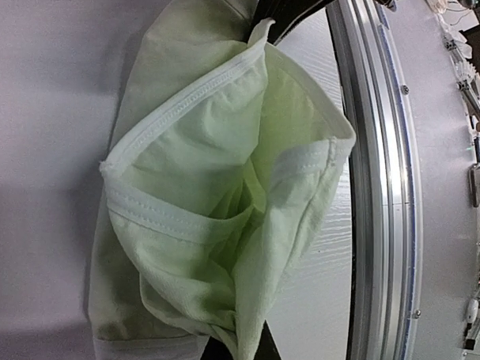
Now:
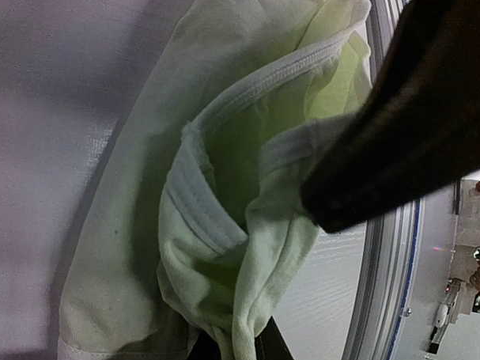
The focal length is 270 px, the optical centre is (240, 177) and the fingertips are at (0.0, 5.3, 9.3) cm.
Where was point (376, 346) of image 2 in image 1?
[383, 349]
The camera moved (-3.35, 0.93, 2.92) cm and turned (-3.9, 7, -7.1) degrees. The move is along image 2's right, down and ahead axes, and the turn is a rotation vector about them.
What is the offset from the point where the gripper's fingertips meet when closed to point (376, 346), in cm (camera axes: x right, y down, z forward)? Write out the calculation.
Same point in image 1: (383, 349)
Lens distortion: too large to triangulate
Estimated depth ≈ 18.8 cm
Right of the camera ≈ 12.2 cm
Down from the camera ≈ 15.2 cm
From the fingertips = (right, down, depth) - fingertips = (12.2, 15.2, 18.8) - (0.0, 5.3, 9.3) = (12.2, 9.9, 9.5) cm
Between the fingers? no
